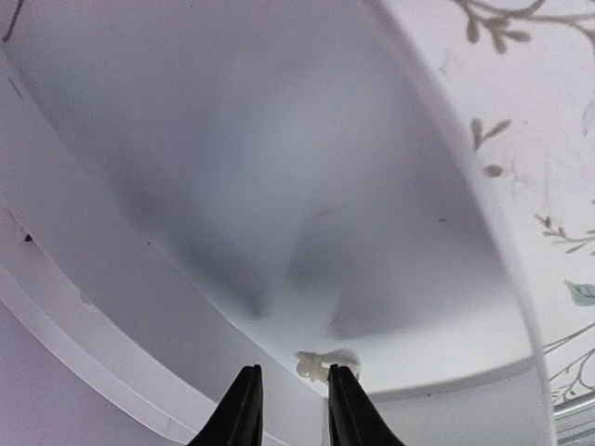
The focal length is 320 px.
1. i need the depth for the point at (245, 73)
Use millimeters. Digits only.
61
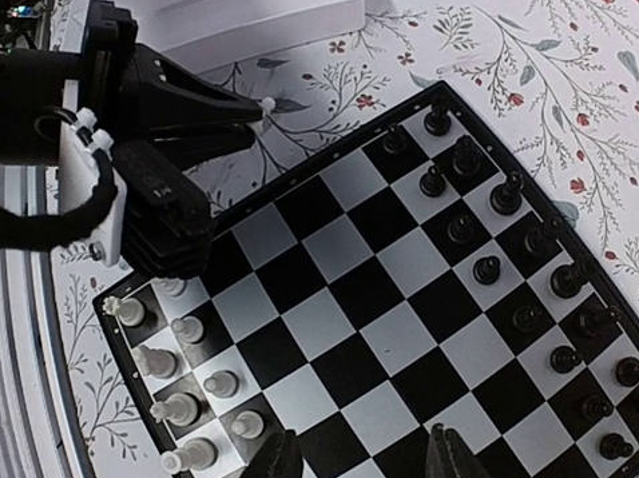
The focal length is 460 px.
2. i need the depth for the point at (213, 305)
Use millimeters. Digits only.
266
